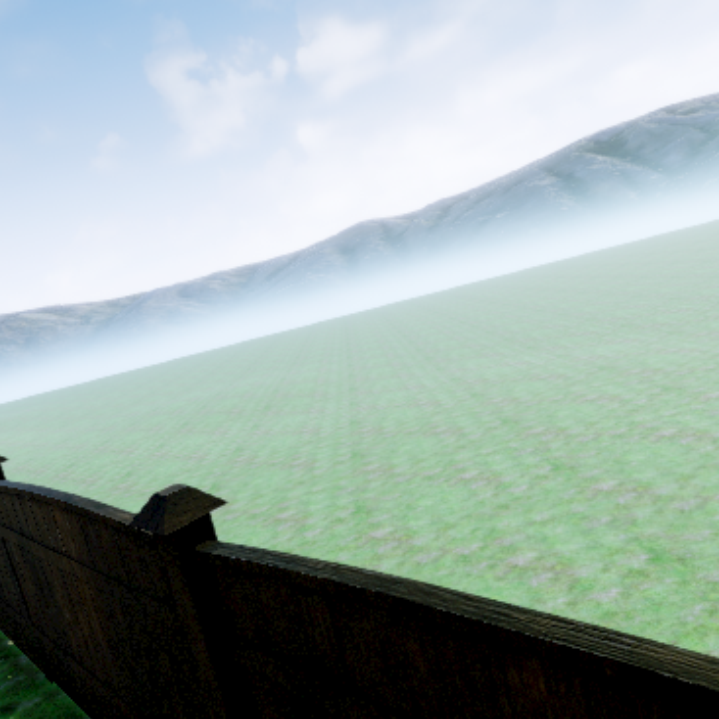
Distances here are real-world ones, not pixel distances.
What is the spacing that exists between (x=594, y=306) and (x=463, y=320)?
6716 millimetres

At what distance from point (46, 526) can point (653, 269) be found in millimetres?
30635

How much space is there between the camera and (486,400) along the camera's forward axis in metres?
12.5

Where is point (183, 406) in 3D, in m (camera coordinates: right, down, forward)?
(-6.48, 1.76, 22.11)

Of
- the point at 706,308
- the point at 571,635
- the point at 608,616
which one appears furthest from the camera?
the point at 706,308

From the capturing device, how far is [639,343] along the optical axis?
15245 millimetres

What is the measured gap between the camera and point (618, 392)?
1105 cm

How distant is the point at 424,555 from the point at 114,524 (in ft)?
13.3

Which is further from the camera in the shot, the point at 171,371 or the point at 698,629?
the point at 171,371

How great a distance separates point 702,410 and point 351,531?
17.1 feet

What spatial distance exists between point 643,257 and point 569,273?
3914mm

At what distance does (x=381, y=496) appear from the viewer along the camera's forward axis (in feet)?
27.8

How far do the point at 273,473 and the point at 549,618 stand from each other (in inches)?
374

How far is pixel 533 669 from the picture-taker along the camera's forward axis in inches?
59.6

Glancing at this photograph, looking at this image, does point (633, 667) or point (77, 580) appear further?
point (77, 580)

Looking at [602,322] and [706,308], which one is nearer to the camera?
[706,308]

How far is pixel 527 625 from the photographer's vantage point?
152 centimetres

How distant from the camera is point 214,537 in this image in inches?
106

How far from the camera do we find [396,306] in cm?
4841

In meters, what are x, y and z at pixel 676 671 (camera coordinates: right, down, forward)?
(0.61, 0.62, 1.29)

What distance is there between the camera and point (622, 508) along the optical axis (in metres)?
6.67

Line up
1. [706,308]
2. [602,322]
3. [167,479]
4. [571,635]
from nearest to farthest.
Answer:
[571,635]
[167,479]
[706,308]
[602,322]

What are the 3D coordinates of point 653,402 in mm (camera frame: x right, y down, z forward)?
(4363, 692, 10068)
